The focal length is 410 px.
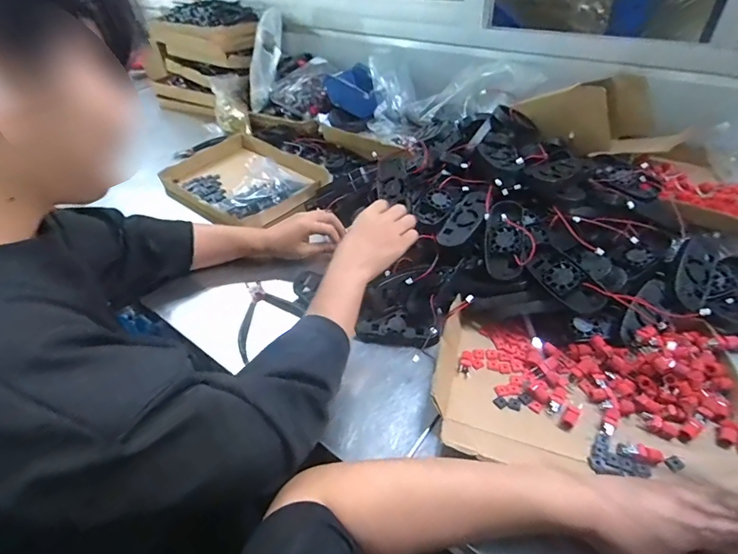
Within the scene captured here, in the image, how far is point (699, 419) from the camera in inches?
17.80

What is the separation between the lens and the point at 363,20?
1.096 metres

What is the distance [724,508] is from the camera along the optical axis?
0.386 metres

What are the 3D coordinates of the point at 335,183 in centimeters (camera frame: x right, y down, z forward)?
(-6.7, -18.6, 81.8)

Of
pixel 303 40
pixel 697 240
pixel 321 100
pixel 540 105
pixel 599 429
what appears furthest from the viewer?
pixel 303 40

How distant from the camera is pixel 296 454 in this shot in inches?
15.90

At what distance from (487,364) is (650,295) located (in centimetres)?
23.7

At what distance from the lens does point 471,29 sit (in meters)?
0.921

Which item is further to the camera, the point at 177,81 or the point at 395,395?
the point at 177,81

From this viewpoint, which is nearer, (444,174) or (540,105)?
(444,174)

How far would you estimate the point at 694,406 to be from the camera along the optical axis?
457mm

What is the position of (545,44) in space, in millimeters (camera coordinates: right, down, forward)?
(351, -462, 819)

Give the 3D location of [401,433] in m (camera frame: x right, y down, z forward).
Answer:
(0.037, 0.177, 0.466)

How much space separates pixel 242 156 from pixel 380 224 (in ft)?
1.893

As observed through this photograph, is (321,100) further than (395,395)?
Yes

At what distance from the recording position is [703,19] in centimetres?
202.3

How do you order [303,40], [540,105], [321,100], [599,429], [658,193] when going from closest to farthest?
[599,429]
[658,193]
[540,105]
[321,100]
[303,40]

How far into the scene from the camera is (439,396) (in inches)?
18.58

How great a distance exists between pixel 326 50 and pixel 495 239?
0.926 metres

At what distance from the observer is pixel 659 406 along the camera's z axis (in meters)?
0.462

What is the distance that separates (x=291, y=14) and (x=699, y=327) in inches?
48.84

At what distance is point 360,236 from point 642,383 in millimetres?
380

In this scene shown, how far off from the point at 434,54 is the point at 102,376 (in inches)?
37.81
